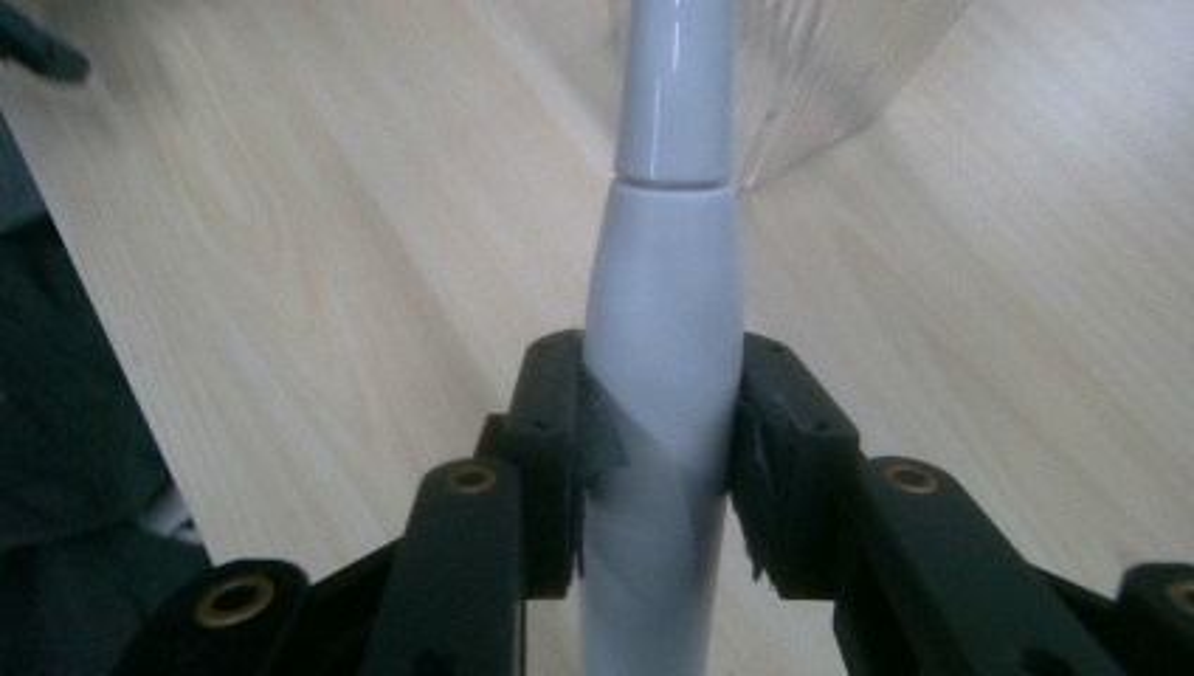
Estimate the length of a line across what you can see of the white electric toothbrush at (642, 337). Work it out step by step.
True size ~ 2.2 cm
Opposite edges: (587, 337), (742, 338)
Size in the image = sqrt((742 - 587)**2 + (338 - 337)**2) = 155 px
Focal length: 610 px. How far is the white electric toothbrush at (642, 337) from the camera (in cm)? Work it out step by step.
Distance = focal length * true size / size in the image = 610 * 2.2 / 155 = 8.7 cm
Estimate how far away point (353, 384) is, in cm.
22.2
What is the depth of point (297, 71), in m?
0.261
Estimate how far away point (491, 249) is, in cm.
23.7
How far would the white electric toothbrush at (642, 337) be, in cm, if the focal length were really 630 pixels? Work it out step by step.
Distance = focal length * true size / size in the image = 630 * 2.2 / 155 = 8.9 cm
